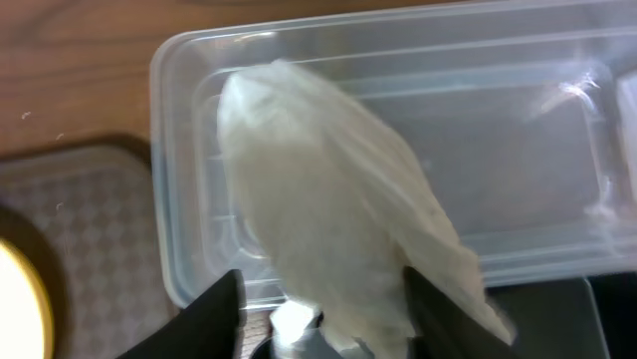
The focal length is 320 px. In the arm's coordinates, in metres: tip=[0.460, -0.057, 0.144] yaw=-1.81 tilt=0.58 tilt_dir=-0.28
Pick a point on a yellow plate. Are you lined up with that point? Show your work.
Yellow plate: at (25, 305)
Where the gripper would land: (310, 254)
Error right in the picture ~ -0.205 m
Error up in the picture ~ -0.038 m
Picture right, in the arm's axes = (cos(yaw), sin(yaw)) = (cos(-1.81), sin(-1.81)) = (-0.237, -0.972)
Picture up, in the arm's axes = (-sin(yaw), cos(yaw)) = (0.972, -0.237)
Move = error right * picture right + error up * picture up = -0.205 * (-0.237, -0.972) + (-0.038) * (0.972, -0.237) = (0.012, 0.208) m
New position = tip + move = (0.460, -0.057) + (0.012, 0.208) = (0.472, 0.151) m
Distance to move = sqrt(0.012**2 + 0.208**2) = 0.208 m
Lined up (within 0.02 m)? 0.208 >= 0.02, so no
